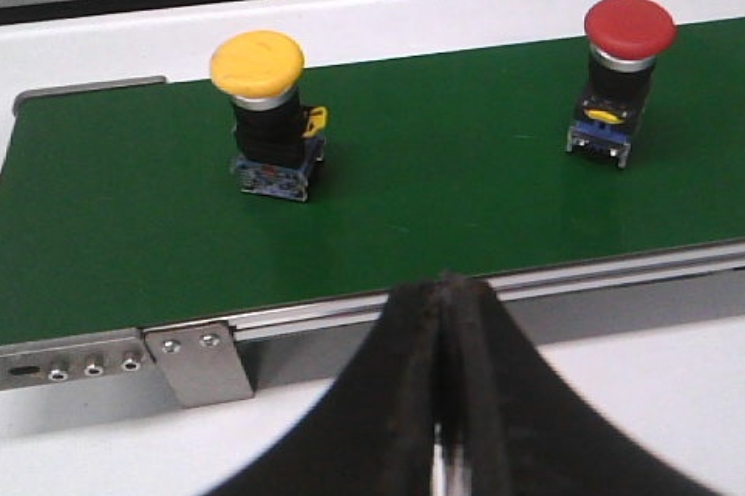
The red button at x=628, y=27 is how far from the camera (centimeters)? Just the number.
31.7
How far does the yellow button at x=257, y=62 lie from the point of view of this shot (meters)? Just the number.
0.306
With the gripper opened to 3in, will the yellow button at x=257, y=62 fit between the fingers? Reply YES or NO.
YES
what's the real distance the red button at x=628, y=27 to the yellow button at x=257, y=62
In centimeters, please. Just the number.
15.4
